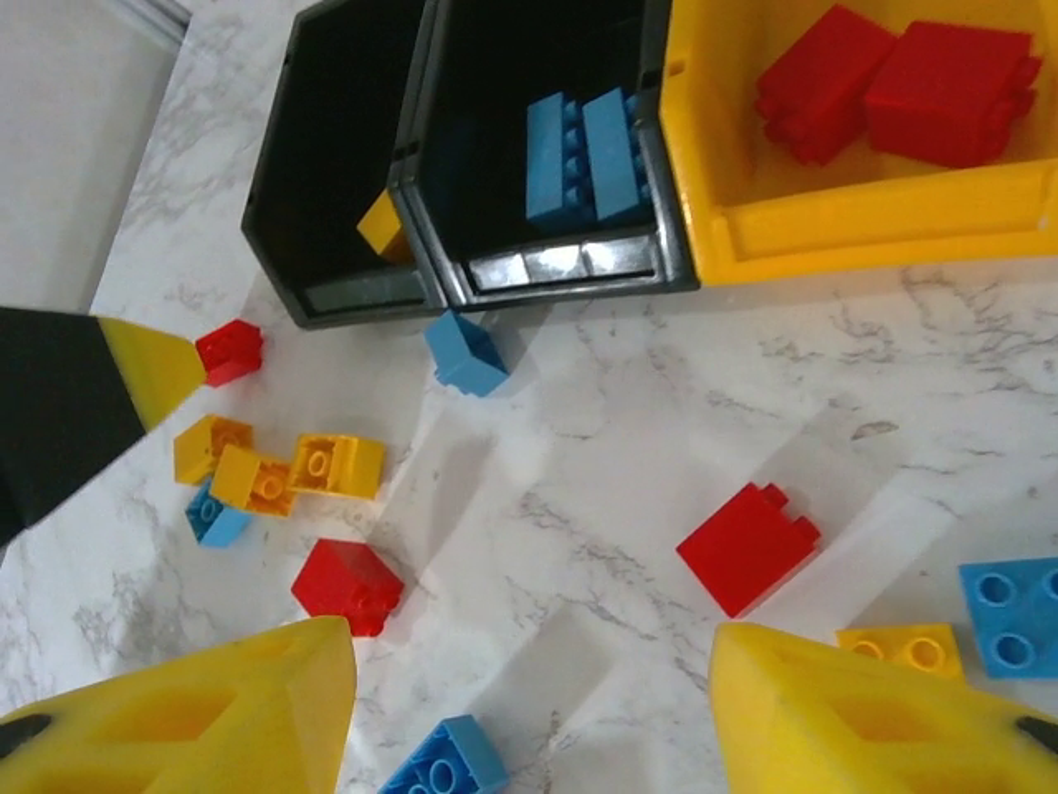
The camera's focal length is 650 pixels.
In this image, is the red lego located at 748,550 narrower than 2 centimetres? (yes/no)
no

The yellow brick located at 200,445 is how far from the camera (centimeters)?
It's 40.3 centimetres away.

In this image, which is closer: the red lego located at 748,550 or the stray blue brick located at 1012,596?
The closer one is the stray blue brick.

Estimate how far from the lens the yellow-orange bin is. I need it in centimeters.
Roughly 22.3 centimetres from the viewpoint.

